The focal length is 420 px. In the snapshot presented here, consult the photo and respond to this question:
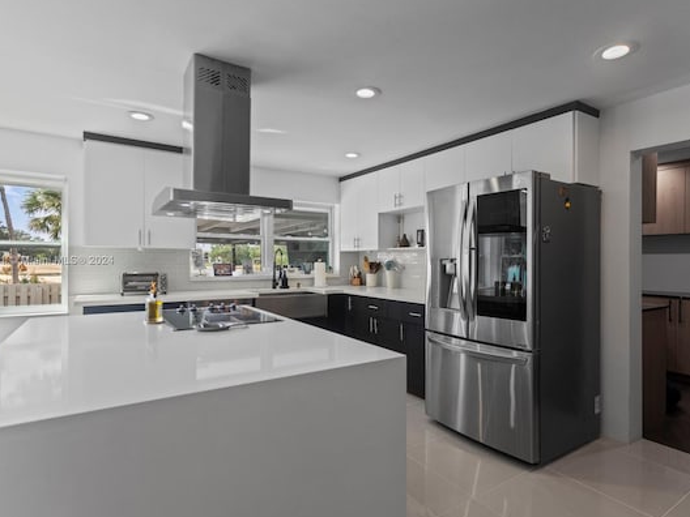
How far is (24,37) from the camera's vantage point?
220 cm

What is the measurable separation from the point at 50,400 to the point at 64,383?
0.52 feet

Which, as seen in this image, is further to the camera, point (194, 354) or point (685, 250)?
point (685, 250)

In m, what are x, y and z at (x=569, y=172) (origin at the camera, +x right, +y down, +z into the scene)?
(1.55, -0.59, 2.82)

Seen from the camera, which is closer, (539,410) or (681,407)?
(539,410)

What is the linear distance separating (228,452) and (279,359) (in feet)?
1.22

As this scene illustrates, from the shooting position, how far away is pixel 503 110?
2.99 m

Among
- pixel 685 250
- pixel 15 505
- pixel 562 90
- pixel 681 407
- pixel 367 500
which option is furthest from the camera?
pixel 685 250

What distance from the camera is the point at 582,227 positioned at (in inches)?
108

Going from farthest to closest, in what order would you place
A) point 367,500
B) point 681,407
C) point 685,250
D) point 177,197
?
point 685,250 > point 681,407 > point 177,197 > point 367,500

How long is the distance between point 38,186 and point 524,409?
445cm

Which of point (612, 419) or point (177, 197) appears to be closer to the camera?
point (177, 197)

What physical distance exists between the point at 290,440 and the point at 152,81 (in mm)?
2369

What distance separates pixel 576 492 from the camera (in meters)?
2.22

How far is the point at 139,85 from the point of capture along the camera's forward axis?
275cm

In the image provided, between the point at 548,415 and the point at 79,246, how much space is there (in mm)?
4172

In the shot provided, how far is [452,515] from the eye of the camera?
6.76 ft

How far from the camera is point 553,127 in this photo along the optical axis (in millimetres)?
2922

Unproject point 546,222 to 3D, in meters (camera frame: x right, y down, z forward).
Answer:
(1.26, -0.22, 2.56)

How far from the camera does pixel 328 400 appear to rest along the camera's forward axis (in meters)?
1.45

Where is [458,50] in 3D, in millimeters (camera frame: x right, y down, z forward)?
(601, -1102, 2199)

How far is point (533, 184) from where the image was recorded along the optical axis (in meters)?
2.50

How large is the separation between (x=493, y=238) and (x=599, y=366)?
1.20 m
